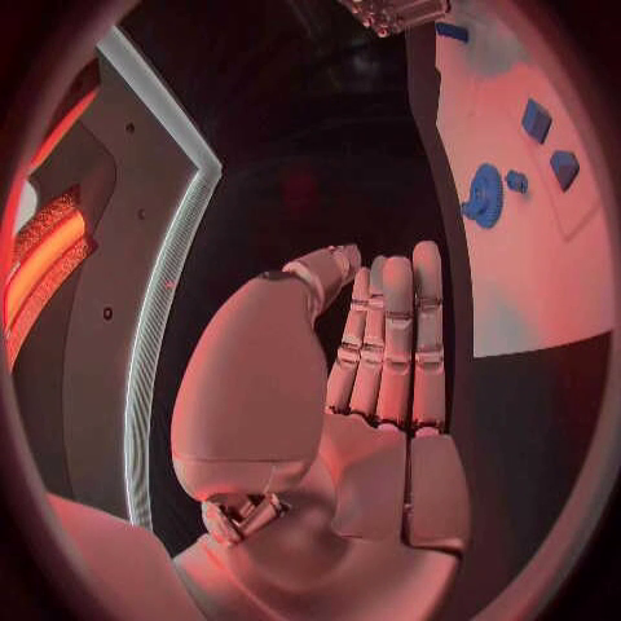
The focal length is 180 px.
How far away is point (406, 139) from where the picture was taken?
0.612 m

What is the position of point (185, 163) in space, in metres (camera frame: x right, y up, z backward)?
(-1.037, 0.958, -1.018)

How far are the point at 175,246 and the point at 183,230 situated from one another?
0.116 meters

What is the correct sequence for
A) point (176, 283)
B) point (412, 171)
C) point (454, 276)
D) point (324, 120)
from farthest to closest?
point (176, 283)
point (324, 120)
point (412, 171)
point (454, 276)

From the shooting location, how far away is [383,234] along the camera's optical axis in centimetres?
59.9

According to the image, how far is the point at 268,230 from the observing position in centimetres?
83.6

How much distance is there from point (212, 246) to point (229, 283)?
0.343 meters

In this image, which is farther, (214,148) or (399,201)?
(214,148)

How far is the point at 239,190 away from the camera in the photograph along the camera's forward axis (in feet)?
3.364

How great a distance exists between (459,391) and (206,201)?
5.557ft

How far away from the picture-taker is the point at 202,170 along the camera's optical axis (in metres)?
1.103

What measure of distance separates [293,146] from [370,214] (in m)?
0.661

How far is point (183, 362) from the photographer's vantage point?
0.971 m

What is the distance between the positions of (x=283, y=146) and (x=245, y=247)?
593 mm

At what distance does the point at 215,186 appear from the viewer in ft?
3.960

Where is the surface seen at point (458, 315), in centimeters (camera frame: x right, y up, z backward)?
(25.8, -0.7, -24.5)

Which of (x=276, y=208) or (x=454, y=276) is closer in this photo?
(x=454, y=276)

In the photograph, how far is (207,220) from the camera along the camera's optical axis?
113.8 centimetres

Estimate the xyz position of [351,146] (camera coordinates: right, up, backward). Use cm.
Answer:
(19.5, 65.4, -72.1)

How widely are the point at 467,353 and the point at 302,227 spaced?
28.13 inches

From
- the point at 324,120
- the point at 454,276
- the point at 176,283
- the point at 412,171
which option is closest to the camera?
the point at 454,276

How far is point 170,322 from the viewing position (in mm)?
1146

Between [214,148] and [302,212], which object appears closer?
[302,212]
